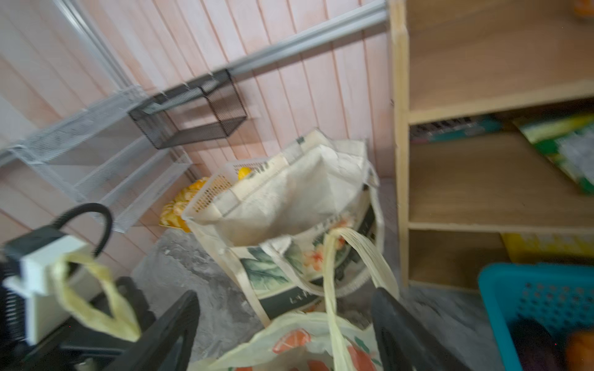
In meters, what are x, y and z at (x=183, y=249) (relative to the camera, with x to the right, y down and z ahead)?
(-0.325, 0.208, 0.682)

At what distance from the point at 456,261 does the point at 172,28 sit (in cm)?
82.4

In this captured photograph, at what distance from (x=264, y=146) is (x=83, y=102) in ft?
1.892

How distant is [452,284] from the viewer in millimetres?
340

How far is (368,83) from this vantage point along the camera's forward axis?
1.580 ft

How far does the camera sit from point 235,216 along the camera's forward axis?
0.372 m

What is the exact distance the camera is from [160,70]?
66.8 cm

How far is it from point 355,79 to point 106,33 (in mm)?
775

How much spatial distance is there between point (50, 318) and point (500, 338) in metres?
0.435

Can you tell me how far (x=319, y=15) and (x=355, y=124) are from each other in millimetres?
245

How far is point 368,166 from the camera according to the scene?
271 mm

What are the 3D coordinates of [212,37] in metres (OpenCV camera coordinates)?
(-0.185, -0.356, 0.546)

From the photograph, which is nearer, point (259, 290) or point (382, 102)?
point (259, 290)

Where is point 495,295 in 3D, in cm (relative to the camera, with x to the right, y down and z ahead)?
(27.4, 13.7, 26.7)

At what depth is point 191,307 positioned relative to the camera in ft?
0.285

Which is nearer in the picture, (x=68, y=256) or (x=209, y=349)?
(x=68, y=256)

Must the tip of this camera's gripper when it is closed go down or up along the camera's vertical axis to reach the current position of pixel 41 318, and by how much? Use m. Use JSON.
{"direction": "down", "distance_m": 0.055}

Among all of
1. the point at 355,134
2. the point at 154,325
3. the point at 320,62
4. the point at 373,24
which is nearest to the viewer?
the point at 154,325

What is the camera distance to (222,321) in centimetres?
45.8

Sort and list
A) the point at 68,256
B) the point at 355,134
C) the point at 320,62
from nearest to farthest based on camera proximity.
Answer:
the point at 68,256 → the point at 320,62 → the point at 355,134

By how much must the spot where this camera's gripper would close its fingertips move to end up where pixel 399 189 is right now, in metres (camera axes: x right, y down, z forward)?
(0.139, -0.042, 0.148)

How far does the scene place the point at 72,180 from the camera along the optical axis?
0.603 meters

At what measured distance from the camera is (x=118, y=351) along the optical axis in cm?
16.8

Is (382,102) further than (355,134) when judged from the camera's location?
No

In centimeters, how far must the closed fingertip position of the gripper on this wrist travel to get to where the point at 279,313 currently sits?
28.0

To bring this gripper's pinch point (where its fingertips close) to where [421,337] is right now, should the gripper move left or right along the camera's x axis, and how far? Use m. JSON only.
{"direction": "right", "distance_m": 0.044}

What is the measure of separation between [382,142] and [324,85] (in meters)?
0.209
